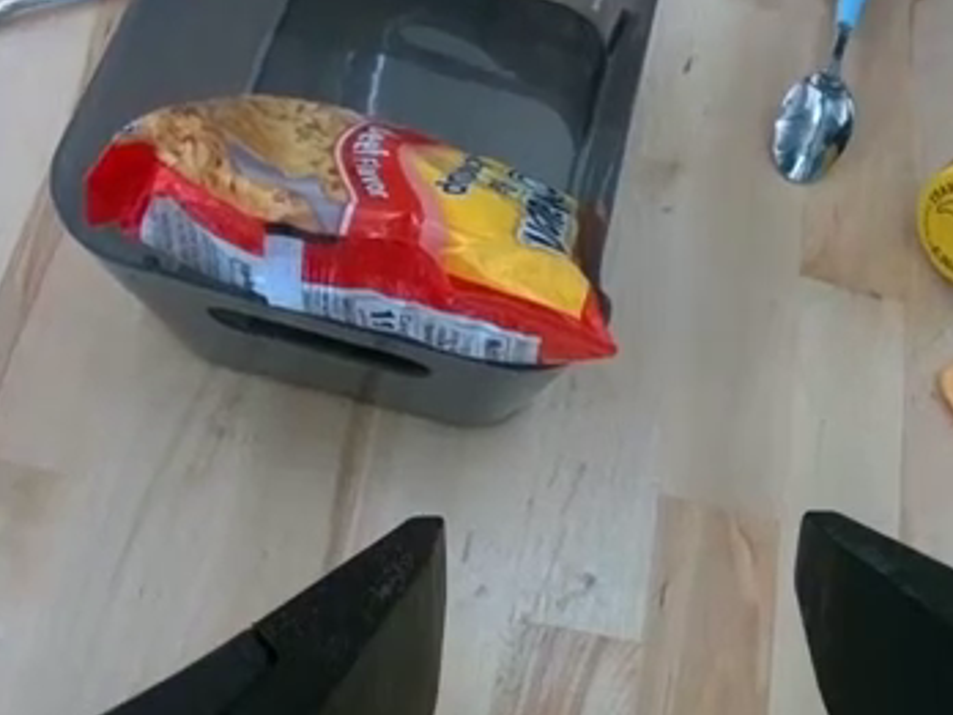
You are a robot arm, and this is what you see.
The distance between the lens and the red-and-yellow noodle packet at pixel (387,234) is 7.4 inches.
The longest measurement of the red-and-yellow noodle packet at pixel (387,234) is around 4.1 inches.
